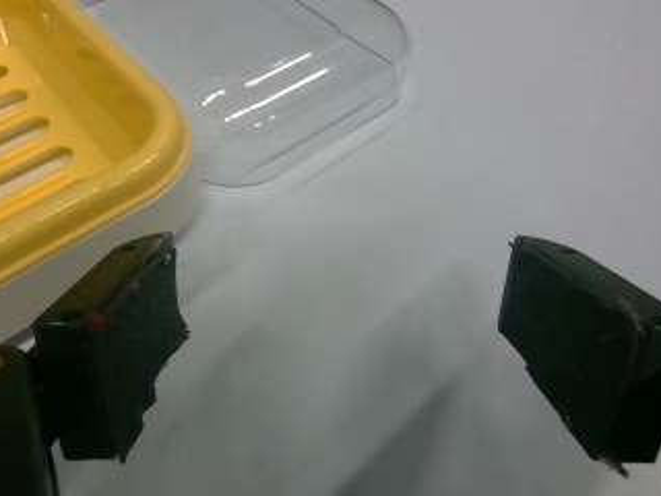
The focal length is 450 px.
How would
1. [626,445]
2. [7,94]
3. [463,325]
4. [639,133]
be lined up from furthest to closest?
[639,133], [7,94], [463,325], [626,445]

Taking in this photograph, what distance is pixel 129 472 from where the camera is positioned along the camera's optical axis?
0.098m

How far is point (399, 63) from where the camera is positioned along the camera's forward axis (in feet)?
0.617

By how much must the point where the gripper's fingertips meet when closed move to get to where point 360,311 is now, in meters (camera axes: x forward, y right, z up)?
(0.011, 0.006, -0.010)

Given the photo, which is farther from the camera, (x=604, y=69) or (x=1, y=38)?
(x=604, y=69)

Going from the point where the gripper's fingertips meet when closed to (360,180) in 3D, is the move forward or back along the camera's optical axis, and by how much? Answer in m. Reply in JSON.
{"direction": "forward", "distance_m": 0.037}

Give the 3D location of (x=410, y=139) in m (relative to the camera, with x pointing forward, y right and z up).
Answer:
(0.164, 0.028, 0.039)

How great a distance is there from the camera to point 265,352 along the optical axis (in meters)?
0.116

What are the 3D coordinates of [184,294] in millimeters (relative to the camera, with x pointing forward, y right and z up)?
(123, -41, -13)

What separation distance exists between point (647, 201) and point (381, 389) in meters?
0.117

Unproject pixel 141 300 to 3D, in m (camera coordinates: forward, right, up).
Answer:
(0.076, -0.033, -0.009)

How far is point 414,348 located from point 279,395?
0.038m

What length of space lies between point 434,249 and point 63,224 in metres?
0.101

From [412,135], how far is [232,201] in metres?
0.070

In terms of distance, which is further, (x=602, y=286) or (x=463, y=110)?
(x=463, y=110)

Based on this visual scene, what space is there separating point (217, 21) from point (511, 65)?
0.128 metres

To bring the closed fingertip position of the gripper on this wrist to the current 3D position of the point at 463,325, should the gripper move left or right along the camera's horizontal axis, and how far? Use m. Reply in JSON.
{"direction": "right", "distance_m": 0.035}

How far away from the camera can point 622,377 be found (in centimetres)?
6.9

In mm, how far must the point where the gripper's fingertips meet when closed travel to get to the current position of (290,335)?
21

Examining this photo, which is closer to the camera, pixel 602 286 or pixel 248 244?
pixel 602 286

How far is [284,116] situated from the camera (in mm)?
164

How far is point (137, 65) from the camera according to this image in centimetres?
11.7

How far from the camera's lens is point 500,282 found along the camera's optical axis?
13.5 cm

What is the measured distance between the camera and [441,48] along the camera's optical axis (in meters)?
0.196

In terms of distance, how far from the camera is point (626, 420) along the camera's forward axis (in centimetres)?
7.0

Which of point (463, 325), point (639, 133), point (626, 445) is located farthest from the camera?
point (639, 133)

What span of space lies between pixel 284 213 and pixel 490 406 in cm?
7.9
